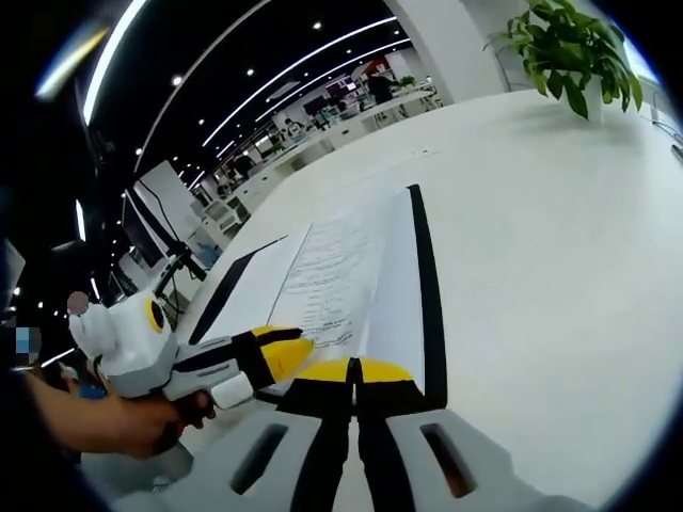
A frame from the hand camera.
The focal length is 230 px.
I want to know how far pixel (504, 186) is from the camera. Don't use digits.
nine inches
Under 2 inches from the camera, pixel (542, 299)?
no
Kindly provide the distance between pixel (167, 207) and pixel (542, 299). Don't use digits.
two hundred five inches
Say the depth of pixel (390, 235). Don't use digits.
ten inches
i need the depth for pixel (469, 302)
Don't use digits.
six inches
